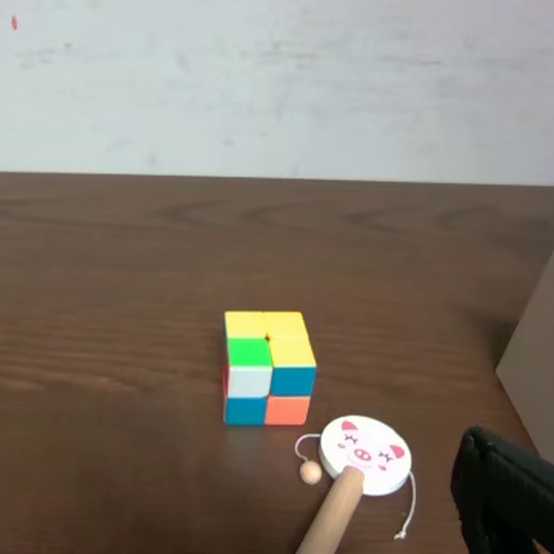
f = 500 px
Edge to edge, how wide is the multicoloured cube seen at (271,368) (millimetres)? ~50 millimetres
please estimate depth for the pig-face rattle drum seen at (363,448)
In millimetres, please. ~281 millimetres
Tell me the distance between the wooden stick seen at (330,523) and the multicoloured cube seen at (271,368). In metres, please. ~0.082 metres
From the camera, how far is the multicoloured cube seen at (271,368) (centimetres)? ~27.9 centimetres
